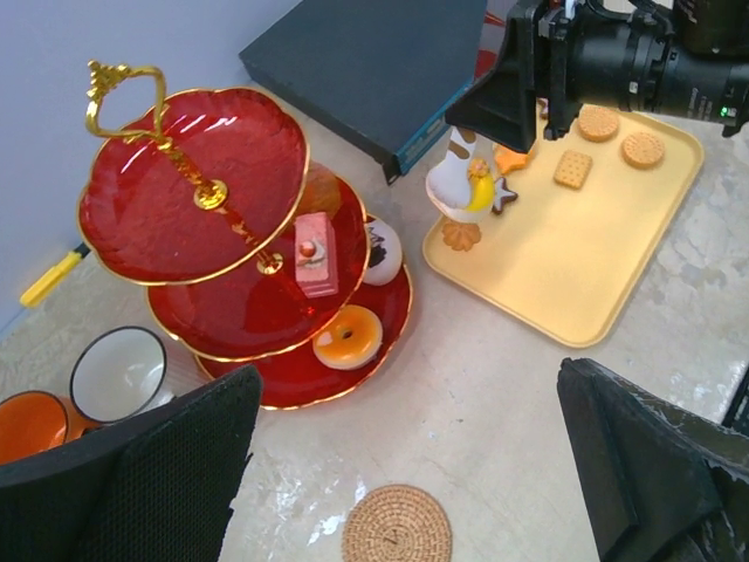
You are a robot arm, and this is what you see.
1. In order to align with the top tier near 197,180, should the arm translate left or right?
left
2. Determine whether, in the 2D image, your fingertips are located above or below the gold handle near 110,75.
below
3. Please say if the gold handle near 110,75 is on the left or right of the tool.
left
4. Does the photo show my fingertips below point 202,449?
no
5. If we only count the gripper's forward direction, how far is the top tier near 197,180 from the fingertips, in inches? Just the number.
7.7
